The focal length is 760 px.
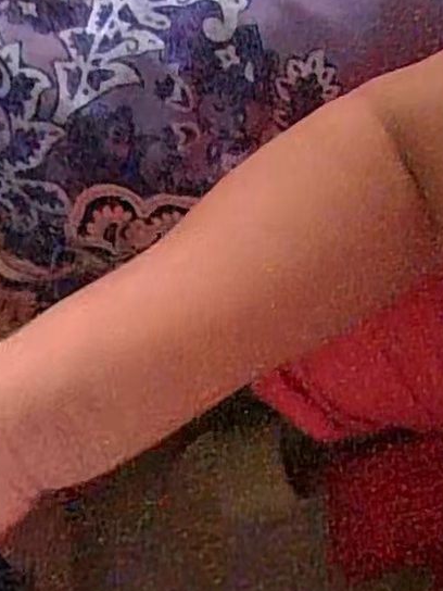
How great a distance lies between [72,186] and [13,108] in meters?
0.05

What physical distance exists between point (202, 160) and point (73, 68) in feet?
0.29

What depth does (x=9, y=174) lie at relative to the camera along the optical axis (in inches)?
16.31

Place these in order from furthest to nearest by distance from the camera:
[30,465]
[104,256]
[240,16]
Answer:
[104,256] > [240,16] > [30,465]

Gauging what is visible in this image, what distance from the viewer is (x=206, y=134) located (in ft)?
1.40

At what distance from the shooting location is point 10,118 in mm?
402

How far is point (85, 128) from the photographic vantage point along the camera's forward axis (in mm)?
411

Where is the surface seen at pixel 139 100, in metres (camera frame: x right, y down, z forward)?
(-0.045, -0.108, 0.412)

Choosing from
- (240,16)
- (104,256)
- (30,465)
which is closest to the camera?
(30,465)

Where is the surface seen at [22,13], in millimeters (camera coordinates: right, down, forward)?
(-112, -158, 415)

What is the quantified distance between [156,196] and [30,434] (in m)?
0.21

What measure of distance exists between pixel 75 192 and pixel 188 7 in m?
0.12

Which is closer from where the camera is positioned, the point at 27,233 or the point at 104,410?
the point at 104,410

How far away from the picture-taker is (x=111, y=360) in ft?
0.89

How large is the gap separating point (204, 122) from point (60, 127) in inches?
3.12

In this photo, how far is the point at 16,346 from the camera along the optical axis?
257mm

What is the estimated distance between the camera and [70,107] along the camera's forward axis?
0.41m

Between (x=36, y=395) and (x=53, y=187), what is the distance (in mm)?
194

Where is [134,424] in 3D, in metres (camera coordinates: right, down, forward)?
(-0.031, 0.045, 0.277)

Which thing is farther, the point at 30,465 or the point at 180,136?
the point at 180,136

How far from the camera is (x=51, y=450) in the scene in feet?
0.86

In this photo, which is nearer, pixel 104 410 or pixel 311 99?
pixel 104 410

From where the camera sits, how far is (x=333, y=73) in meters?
0.42
